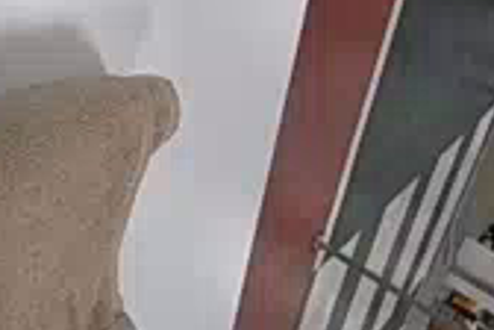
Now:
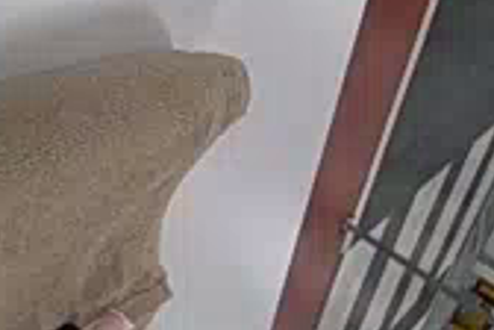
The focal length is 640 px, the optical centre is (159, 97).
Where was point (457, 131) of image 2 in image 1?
[423, 143]
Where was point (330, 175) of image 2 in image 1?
[299, 194]
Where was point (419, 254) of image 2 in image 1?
[390, 270]
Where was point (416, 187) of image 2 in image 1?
[385, 202]
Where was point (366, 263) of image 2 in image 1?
[338, 280]
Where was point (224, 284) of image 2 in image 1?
[173, 316]
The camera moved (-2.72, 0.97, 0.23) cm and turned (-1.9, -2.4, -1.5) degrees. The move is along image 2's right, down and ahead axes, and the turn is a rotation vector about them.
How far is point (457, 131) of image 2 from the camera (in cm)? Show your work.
In image 1: (423, 143)
Lens distortion: small
With the camera's turn undone = (423, 143) rotated by (1.9, 2.4, 1.5) degrees = (453, 130)
Parallax in x = 453 − 457 = -4 px, too small to triangulate
Depth by eye ≈ 455.7 cm
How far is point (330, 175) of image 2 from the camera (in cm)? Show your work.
In image 1: (299, 194)
Lens distortion: small
With the camera's turn undone = (299, 194) rotated by (1.9, 2.4, 1.5) degrees = (324, 177)
Parallax in x = 324 − 330 = -6 px, too small to triangulate
Depth by eye ≈ 309.3 cm
